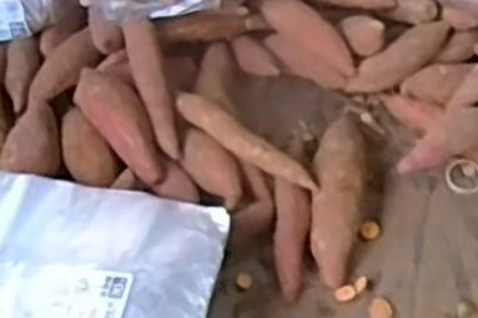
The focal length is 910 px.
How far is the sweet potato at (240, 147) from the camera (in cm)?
71.9
